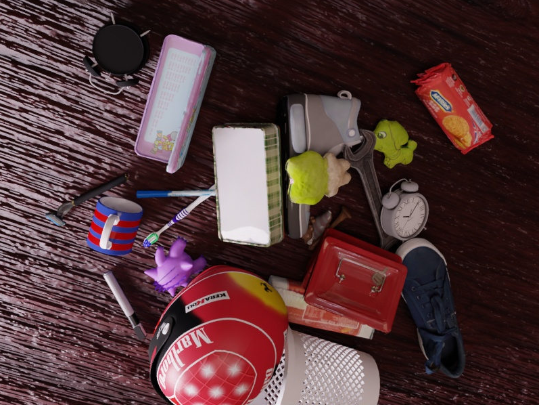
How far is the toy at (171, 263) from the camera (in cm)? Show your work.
Endpoints: (162, 292), (200, 256)
Physical size ≈ 9.2 cm
Apparent size = √((200 - 162)² + (292 - 256)²) = 52 px
Focal length ≈ 620 px
Distance from the camera = focal length · physical size / apparent size = 620 · 9.2 / 52 = 109.7 cm
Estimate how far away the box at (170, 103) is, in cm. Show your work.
Endpoints: (191, 40), (155, 160)
Physical size ≈ 20.2 cm
Apparent size = √((191 - 155)² + (160 - 40)²) = 125 px
Distance from the camera = focal length · physical size / apparent size = 620 · 20.2 / 125 = 100.2 cm
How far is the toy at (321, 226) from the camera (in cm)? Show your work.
Endpoints: (303, 240), (345, 206)
Physical size ≈ 9.8 cm
Apparent size = √((345 - 303)² + (240 - 206)²) = 54 px
Distance from the camera = focal length · physical size / apparent size = 620 · 9.8 / 54 = 112.5 cm
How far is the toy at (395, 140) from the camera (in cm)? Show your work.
Endpoints: (392, 120), (392, 168)
Physical size ≈ 8.5 cm
Apparent size = 168 - 120 = 48 px
Distance from the camera = focal length · physical size / apparent size = 620 · 8.5 / 48 = 109.8 cm
